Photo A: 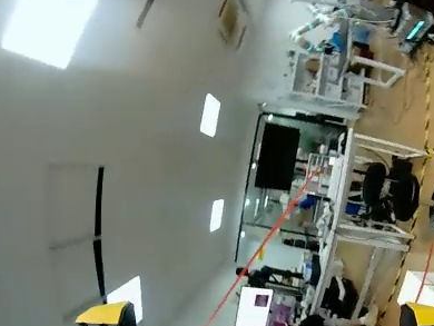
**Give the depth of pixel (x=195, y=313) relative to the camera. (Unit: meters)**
~3.57 metres

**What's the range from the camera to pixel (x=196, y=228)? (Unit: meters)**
~3.96 metres

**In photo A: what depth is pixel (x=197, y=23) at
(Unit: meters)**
~2.78 metres

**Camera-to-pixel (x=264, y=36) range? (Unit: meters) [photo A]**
~4.63 metres

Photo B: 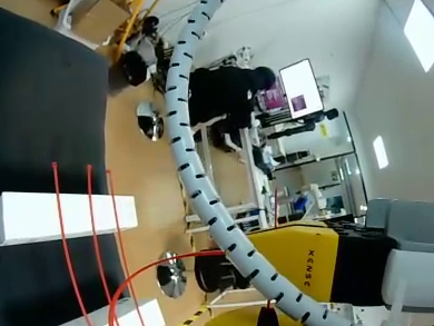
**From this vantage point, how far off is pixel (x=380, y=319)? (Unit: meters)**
~3.04 metres

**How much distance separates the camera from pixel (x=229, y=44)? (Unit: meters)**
~2.88 metres

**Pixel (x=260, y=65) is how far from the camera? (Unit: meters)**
~3.44 metres

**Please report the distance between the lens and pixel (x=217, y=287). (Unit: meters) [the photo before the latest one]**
~4.61 metres

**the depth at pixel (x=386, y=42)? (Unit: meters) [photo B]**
~2.29 metres

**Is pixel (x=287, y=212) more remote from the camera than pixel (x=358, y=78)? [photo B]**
nope

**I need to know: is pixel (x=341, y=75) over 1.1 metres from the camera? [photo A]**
yep

